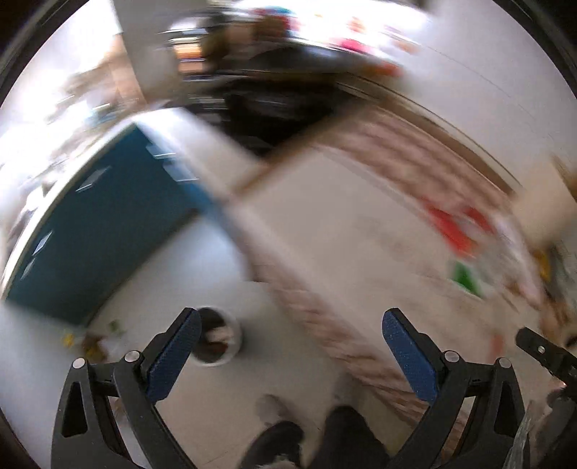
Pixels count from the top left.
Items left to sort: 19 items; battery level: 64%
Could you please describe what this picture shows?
It is a blurry, wide-angle view of a room with dark blue cabinets, a pale table with a patterned border, and a black gripper in the foreground.
Work out how far the shoe @ [274, 408] is from the camera's viewpoint.
I'd estimate 32.2 inches.
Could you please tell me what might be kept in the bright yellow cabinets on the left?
The cabinets are dark blue, not yellow.
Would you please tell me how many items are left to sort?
There are 19 items left to sort.
